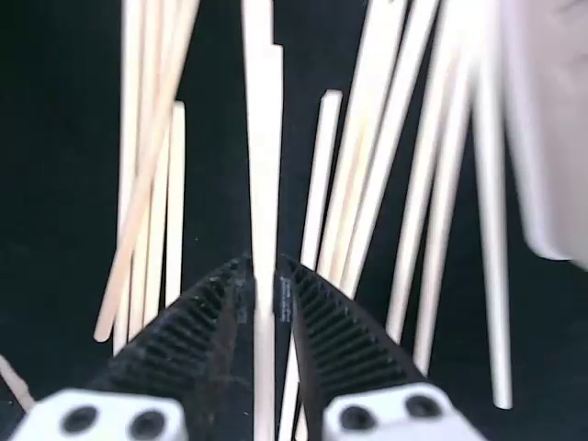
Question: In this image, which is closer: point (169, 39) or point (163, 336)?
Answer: Point (163, 336)

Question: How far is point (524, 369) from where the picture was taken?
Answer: 7.7 inches

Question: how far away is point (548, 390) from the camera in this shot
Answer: 7.9 inches

